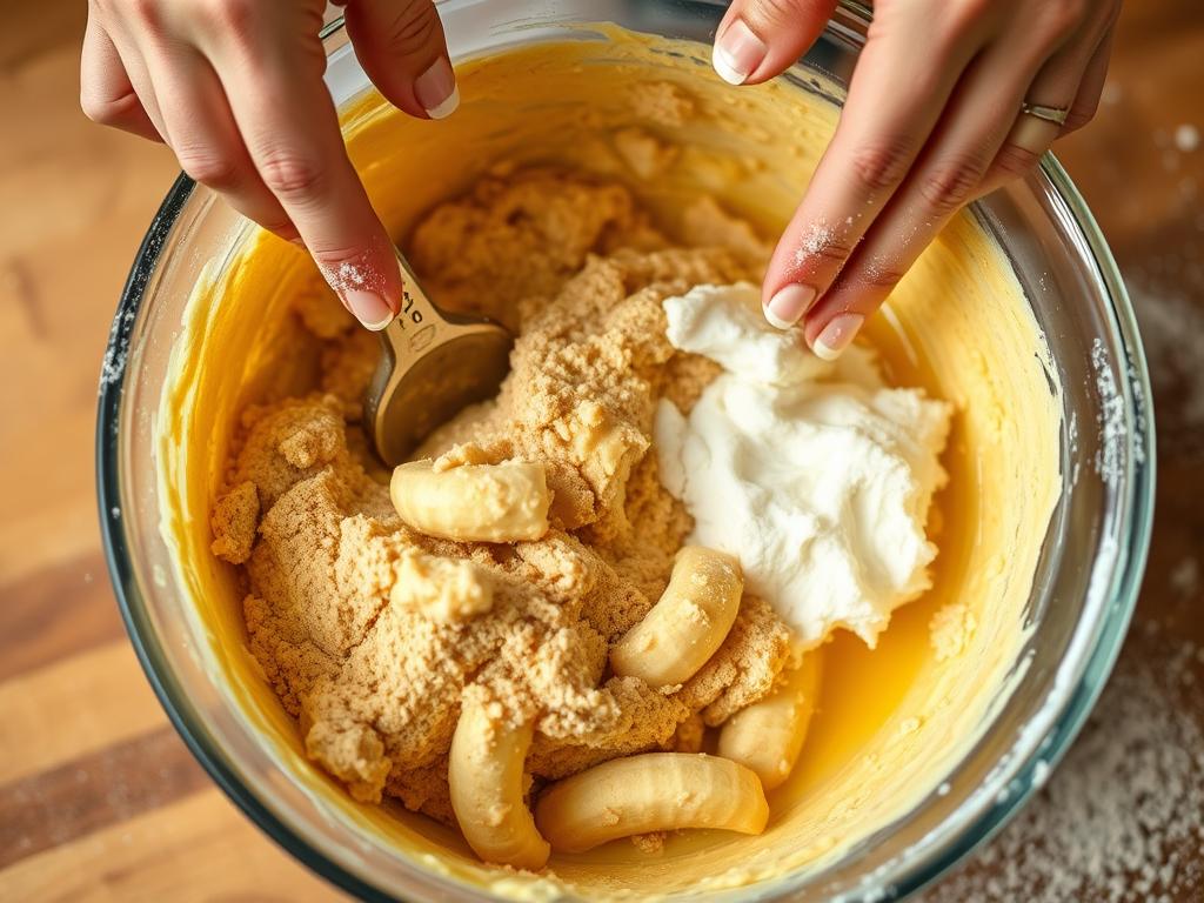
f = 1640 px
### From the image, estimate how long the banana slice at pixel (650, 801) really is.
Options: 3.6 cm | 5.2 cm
5.2 cm

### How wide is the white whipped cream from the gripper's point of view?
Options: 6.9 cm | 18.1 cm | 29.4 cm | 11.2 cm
6.9 cm

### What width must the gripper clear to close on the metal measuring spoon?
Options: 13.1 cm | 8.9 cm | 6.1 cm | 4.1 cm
4.1 cm

